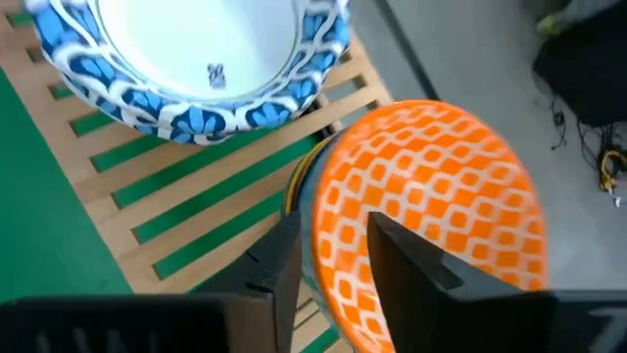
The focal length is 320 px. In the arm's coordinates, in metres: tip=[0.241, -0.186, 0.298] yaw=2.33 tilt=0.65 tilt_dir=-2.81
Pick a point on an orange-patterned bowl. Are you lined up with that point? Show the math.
Orange-patterned bowl: at (430, 196)
Going straight down, the gripper lands at: (267, 241)
Gap right in the picture ≈ 0.074 m
Gap up in the picture ≈ 0.024 m
Picture right, in the arm's axes = (cos(yaw), sin(yaw)) = (cos(2.33), sin(2.33)) = (-0.688, 0.725)
Picture up, in the arm's axes = (-sin(yaw), cos(yaw)) = (-0.725, -0.688)
Move = gap right × picture right + gap up × picture up = 0.074 × (-0.688, 0.725) + 0.024 × (-0.725, -0.688) = (-0.068, 0.037) m
New position = tip + move = (0.241, -0.186) + (-0.068, 0.037) = (0.173, -0.149) m
Distance to move = √((-0.068)² + 0.037²) = 0.077 m
Lined up (within 0.02 m)? 0.077 ≥ 0.02, so no
